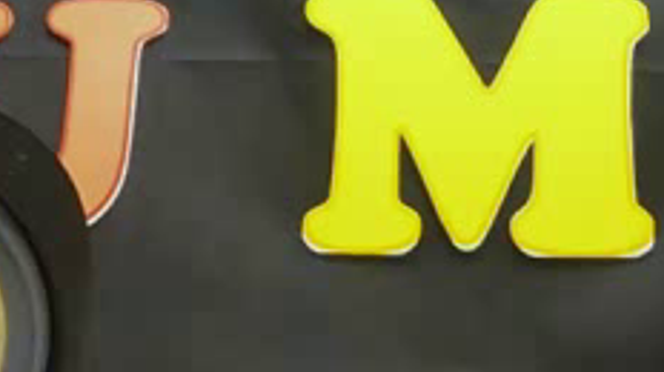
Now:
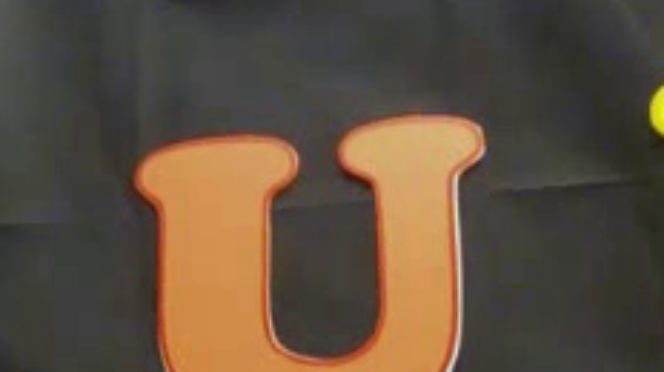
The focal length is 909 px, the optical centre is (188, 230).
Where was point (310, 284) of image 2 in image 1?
[5, 117]
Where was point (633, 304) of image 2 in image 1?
[277, 161]
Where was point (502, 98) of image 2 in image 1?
out of view
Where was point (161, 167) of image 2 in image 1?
out of view
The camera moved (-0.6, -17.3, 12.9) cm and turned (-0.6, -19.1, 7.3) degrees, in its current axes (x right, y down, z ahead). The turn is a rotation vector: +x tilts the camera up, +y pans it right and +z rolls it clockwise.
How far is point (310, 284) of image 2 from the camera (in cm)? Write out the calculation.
In image 1: (5, 117)
Lens distortion: too large to triangulate
Depth by eye ≈ 74.3 cm
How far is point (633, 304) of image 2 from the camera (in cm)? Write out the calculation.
In image 1: (277, 161)
Lens distortion: too large to triangulate
Depth by eye ≈ 62.8 cm
